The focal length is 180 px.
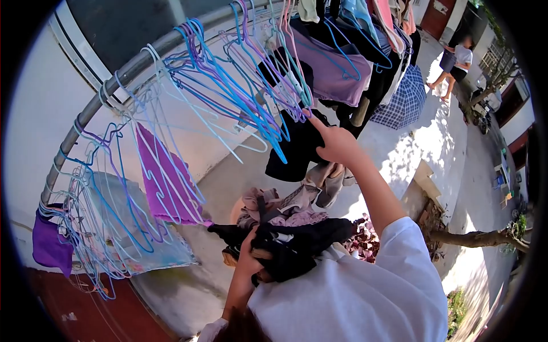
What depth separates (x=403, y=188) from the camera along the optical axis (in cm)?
129.7

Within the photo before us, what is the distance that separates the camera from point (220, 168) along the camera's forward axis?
1.438m

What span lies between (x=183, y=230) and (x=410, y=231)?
4.960 feet

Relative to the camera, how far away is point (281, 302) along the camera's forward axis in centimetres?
23.8

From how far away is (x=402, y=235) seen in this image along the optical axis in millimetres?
262

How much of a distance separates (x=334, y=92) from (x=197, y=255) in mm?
1440

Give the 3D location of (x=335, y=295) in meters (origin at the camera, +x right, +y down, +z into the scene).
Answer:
(0.099, 0.196, 0.207)

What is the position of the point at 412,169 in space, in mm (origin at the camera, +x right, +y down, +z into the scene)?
(1389, -2, 1327)

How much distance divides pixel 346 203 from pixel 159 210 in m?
1.311

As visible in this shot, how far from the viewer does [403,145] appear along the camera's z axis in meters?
1.400

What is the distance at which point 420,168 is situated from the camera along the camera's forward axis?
5.074ft

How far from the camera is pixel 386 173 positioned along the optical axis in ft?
4.420

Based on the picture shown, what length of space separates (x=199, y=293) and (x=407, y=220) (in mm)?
1449

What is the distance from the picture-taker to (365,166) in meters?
0.310

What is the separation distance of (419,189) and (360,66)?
2127 millimetres

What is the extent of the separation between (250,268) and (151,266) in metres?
0.285

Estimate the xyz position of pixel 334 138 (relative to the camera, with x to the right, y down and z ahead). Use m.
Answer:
(0.130, -0.064, 0.345)

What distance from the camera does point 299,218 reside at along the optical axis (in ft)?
1.477
